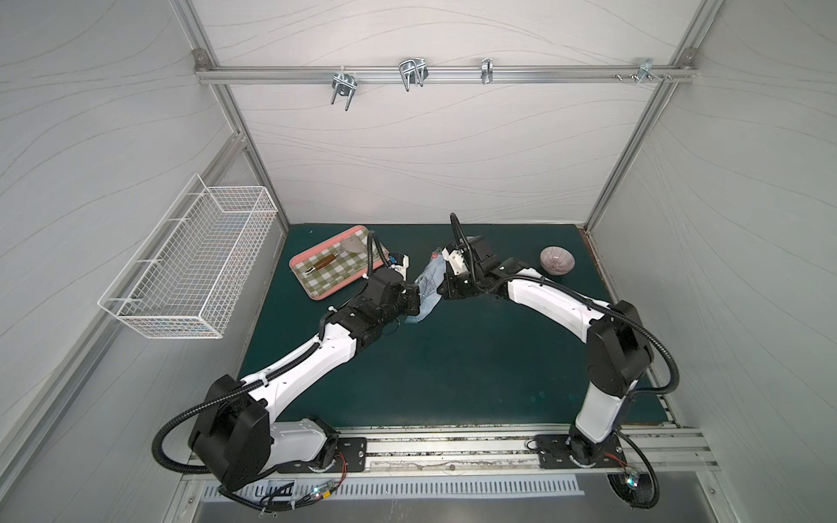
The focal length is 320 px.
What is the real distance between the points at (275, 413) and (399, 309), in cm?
31.3
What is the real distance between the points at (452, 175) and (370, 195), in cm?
30.4
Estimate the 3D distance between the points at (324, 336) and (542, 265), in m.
0.780
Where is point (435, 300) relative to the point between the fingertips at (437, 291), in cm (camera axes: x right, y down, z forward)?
-0.5, 2.4, -1.1
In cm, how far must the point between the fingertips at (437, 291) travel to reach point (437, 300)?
3.2
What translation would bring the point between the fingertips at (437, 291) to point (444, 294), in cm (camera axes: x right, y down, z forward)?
1.4, -0.2, -9.5
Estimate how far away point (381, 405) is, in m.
0.827
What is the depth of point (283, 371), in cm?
47.1
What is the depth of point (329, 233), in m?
1.208
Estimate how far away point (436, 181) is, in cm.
114.3
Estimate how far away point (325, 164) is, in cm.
104.4
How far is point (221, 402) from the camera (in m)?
0.418
